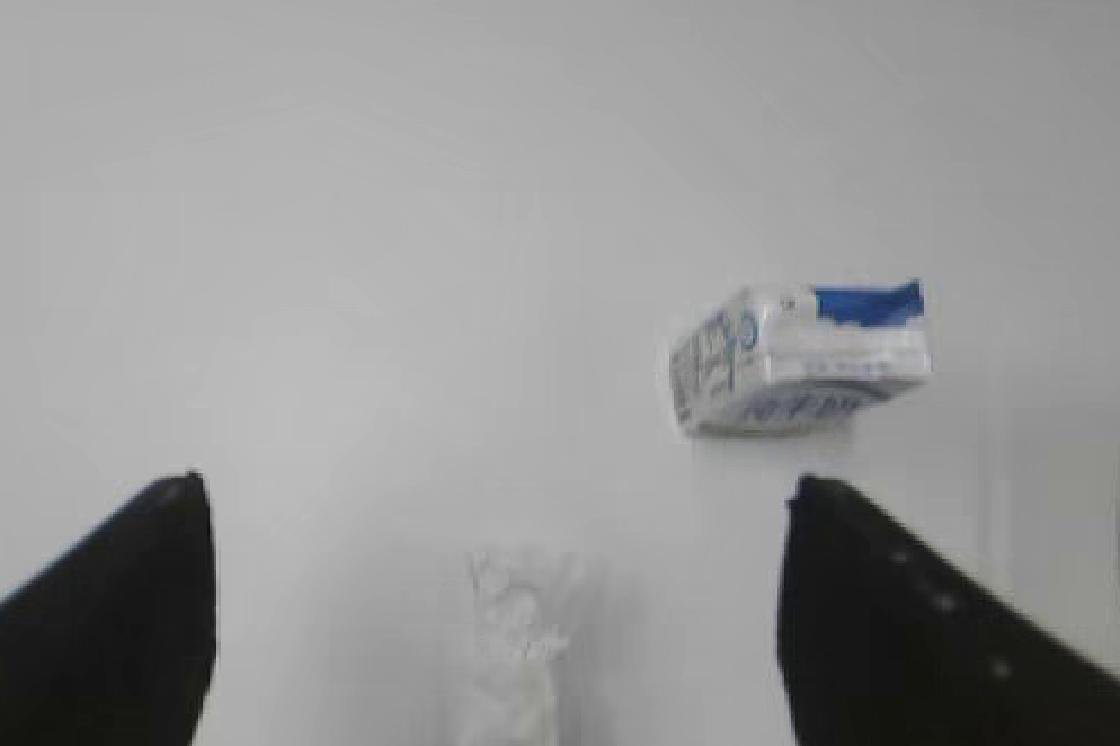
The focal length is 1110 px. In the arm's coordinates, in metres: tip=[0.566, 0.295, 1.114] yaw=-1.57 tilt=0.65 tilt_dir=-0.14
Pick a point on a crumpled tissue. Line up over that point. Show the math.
Crumpled tissue: pixel (519, 706)
Going straight down, the gripper lands at: (388, 568)
Gap right in the picture ≈ 0.050 m
Gap up in the picture ≈ -0.050 m
Picture right, in the arm's axes = (cos(yaw), sin(yaw)) = (cos(-1.57), sin(-1.57)) = (0.001, -1.000)
Picture up, in the arm's axes = (-sin(yaw), cos(yaw)) = (1.000, 0.001)
Move = gap right × picture right + gap up × picture up = 0.050 × (0.001, -1.000) + (-0.050) × (1.000, 0.001) = (-0.050, -0.050) m
Goal = tip + move = (0.566, 0.295) + (-0.050, -0.050) = (0.516, 0.245) m
Distance to move = √((-0.050)² + (-0.050)²) = 0.071 m
Already lined up (within 0.02 m)? 0.071 ≥ 0.02, so no
